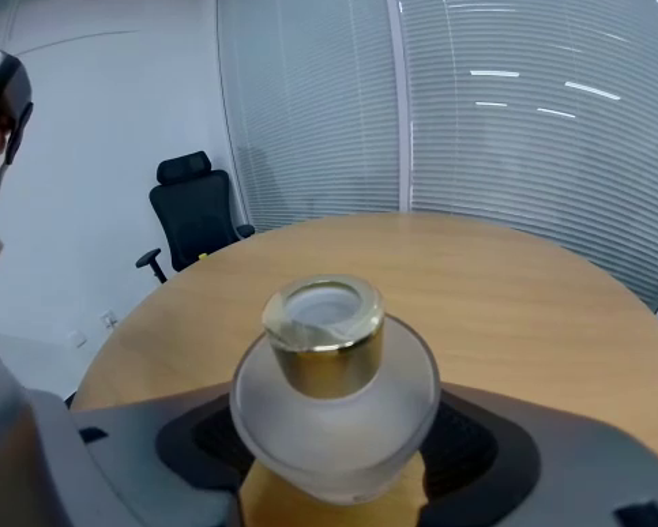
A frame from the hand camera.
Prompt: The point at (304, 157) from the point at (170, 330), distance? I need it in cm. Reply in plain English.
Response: I get 88cm.

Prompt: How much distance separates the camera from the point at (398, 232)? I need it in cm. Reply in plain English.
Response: About 51cm from the camera.

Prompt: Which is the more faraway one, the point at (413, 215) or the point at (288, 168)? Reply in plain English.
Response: It would be the point at (288, 168).

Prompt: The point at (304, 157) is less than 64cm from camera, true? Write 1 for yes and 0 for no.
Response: 0

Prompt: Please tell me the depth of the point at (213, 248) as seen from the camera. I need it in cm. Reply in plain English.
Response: Roughly 125cm.

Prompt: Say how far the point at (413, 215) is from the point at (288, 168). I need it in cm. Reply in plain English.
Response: Just about 67cm.

